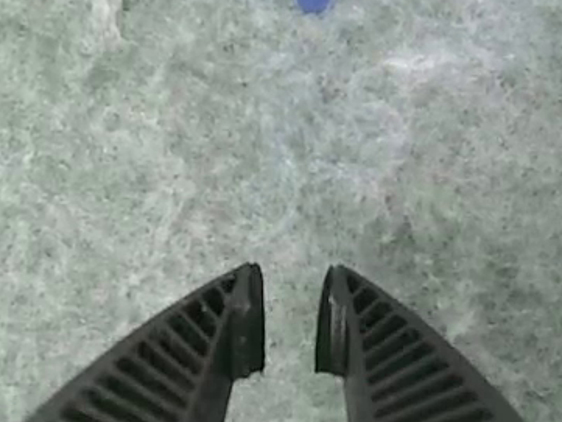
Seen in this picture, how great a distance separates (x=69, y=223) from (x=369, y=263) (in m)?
0.07

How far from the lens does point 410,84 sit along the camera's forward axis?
16.9 centimetres

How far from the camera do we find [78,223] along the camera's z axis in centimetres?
16.5

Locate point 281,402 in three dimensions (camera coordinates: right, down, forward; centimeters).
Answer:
(0.0, 4.3, 16.0)

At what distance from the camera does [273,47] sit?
0.557 feet

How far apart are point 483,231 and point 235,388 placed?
6.8 cm

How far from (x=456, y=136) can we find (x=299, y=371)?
0.07 meters

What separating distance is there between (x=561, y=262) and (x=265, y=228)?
0.07 metres

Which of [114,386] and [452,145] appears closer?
[114,386]

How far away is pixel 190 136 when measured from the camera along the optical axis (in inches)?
6.59

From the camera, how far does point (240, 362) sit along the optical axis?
0.12 meters

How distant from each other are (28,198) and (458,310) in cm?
10.3

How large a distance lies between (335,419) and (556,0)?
0.378ft

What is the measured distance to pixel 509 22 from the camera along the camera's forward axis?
0.17 m

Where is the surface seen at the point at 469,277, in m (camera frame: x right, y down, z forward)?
(0.044, 0.016, 0.163)

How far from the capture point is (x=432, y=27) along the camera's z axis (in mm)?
170

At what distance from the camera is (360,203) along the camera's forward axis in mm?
165

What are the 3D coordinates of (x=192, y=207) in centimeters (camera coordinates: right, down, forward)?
(-2.1, -0.1, 16.5)

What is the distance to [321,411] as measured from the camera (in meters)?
0.16

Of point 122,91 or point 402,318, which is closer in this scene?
point 402,318

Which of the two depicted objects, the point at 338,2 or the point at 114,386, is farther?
the point at 338,2
